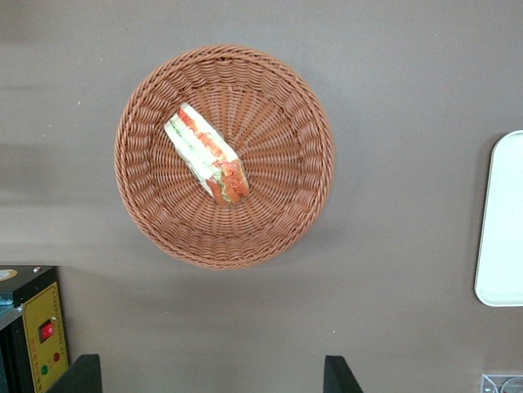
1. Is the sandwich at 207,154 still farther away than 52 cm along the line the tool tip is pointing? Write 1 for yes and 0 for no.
0
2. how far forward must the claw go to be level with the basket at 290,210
about 39.4 cm
